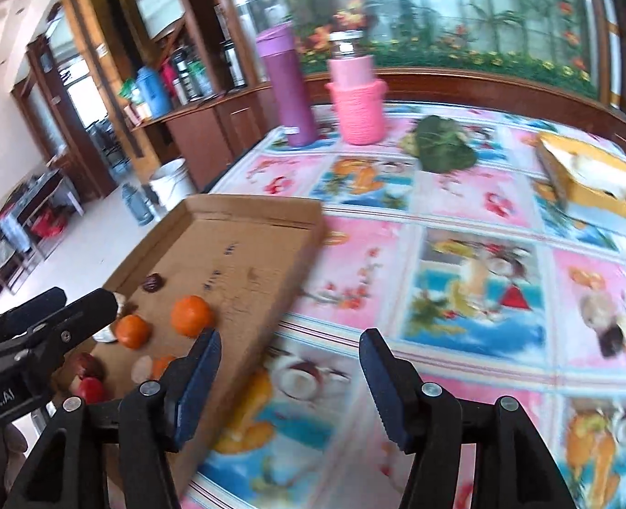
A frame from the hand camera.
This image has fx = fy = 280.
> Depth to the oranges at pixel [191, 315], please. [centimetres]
Somewhere near 21.0 centimetres.
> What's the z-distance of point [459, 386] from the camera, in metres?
0.159 metres from the camera.
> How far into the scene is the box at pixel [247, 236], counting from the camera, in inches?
The depth is 12.3 inches.
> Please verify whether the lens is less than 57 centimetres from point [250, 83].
no
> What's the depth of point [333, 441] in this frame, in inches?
About 6.0 inches.
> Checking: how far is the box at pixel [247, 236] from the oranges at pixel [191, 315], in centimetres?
Looks like 12.7 centimetres.
